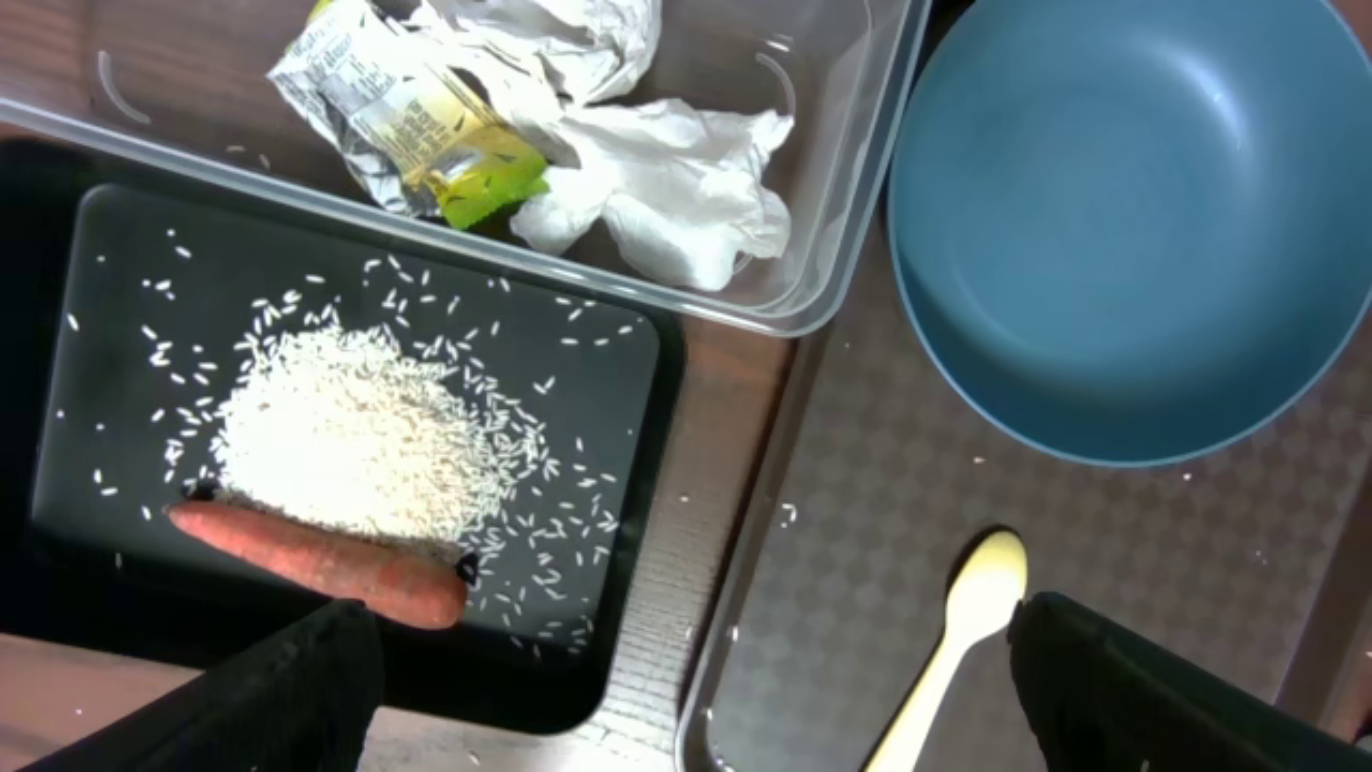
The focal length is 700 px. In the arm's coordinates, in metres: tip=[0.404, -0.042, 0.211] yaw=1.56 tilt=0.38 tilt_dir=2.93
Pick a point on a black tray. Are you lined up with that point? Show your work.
Black tray: pixel (136, 592)
Where the gripper would land: (649, 422)
Error right in the picture ≈ -0.226 m
Error up in the picture ≈ -0.078 m
Picture right, in the arm's axes = (cos(yaw), sin(yaw)) = (cos(1.56), sin(1.56)) = (0.011, 1.000)
Picture up, in the arm's axes = (-sin(yaw), cos(yaw)) = (-1.000, 0.011)
Move = error right × picture right + error up × picture up = -0.226 × (0.011, 1.000) + (-0.078) × (-1.000, 0.011) = (0.076, -0.227) m
Target = tip + move = (0.404, -0.042) + (0.076, -0.227) = (0.480, -0.269) m
Length of the move = √(0.076² + (-0.227)²) = 0.239 m
Lined up (within 0.02 m)? 0.239 ≥ 0.02, so no
